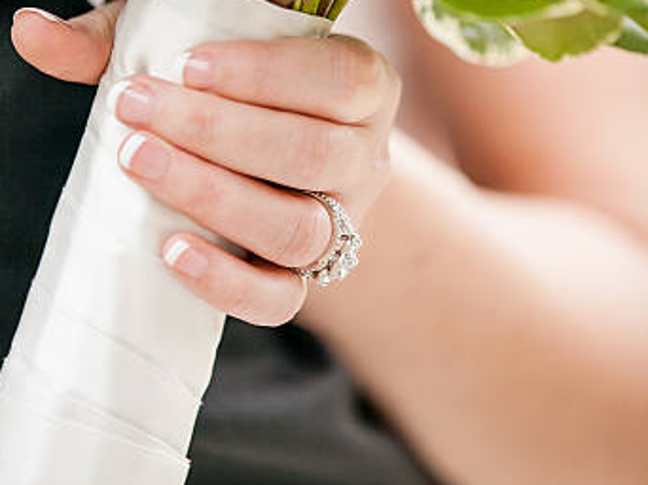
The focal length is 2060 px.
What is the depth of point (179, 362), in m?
0.49
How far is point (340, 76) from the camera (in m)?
0.49
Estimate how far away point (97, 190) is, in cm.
48.7
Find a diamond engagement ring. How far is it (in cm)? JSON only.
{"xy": [338, 245], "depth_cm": 52.1}
